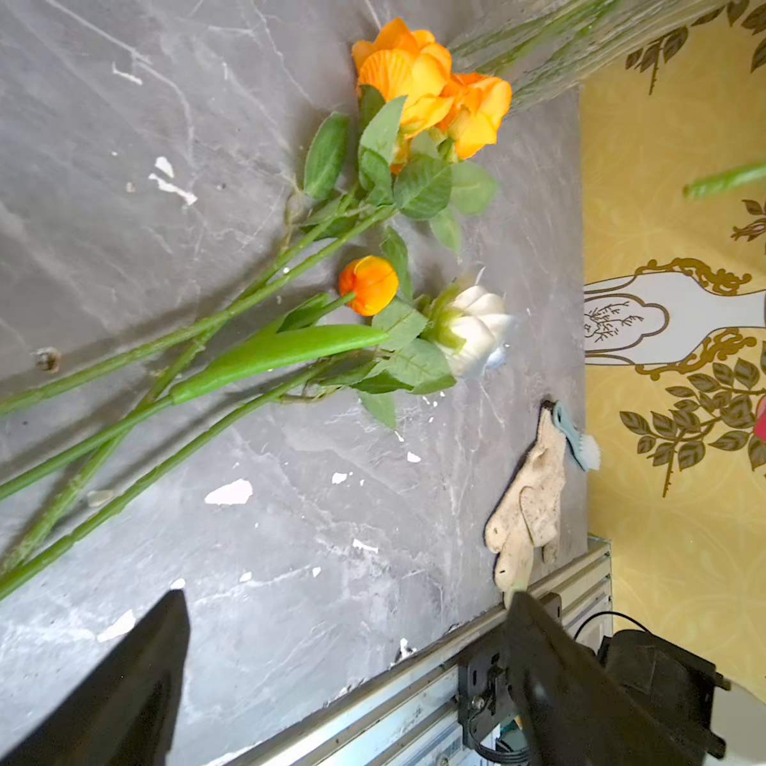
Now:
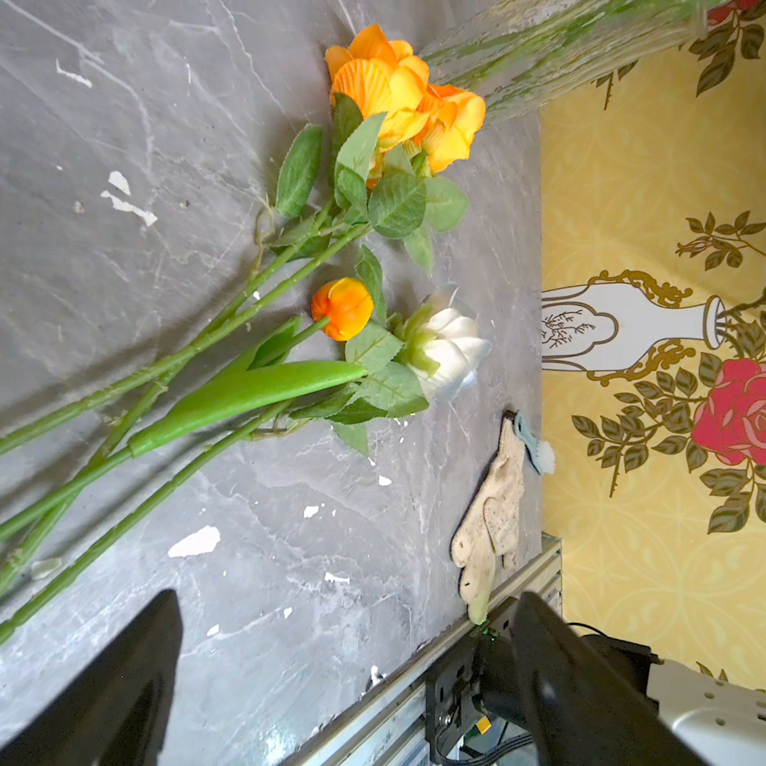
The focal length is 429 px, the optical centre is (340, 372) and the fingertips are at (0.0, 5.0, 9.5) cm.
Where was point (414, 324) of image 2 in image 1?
[441, 303]
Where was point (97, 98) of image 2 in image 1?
[146, 94]
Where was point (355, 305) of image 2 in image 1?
[379, 280]
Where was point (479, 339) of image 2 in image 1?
[505, 316]
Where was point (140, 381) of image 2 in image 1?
[181, 338]
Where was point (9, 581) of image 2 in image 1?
[69, 502]
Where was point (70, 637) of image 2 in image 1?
[119, 562]
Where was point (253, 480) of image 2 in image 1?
[283, 442]
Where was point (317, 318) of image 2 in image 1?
[343, 293]
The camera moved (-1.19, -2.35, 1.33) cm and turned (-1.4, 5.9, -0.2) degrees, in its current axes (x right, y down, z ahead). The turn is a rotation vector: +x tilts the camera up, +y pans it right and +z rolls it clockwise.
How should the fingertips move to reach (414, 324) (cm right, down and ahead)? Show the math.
In image 1: (441, 303)
Lens distortion: small
Corrected for the turn = (441, 303) rotated by (1.4, -5.9, 0.2) degrees = (396, 294)
Parallax in y = 294 - 324 = -30 px
Pixels from centre = 294 - 372 = -78 px
Depth = (focal length × move down - pixels from centre × move ahead) / parallax = (429 × (-2.35) - (-78) × 1.33) / (-30) = (-1008.15 - (-103.74)) / (-30) = -904.41 / (-30) = 30.1 cm
Right of the camera ≈ 5.2 cm
Down from the camera ≈ -3.2 cm
Offset = (right, down, depth) - fingertips = (5.2, -3.2, 30.1) - (0.0, 5.0, 9.5) = (5.2, -8.2, 20.6) cm
Between the fingers? no
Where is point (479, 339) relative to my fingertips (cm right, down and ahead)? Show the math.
In image 1: (505, 316)
Lens distortion: small
Corrected for the turn = (505, 316) rotated by (1.4, -5.9, 0.2) degrees = (457, 308)
Parallax in y = 308 - 339 = -31 px
Pixels from centre = 308 - 372 = -64 px
Depth = (focal length × move down - pixels from centre × move ahead) / parallax = (429 × (-2.35) - (-64) × 1.33) / (-31) = (-1008.15 - (-85.12)) / (-31) = -923.03 / (-31) = 29.8 cm
Right of the camera ≈ 9.6 cm
Down from the camera ≈ -2.1 cm
Offset = (right, down, depth) - fingertips = (9.6, -2.1, 29.8) - (0.0, 5.0, 9.5) = (9.6, -7.1, 20.3) cm
Between the fingers? no
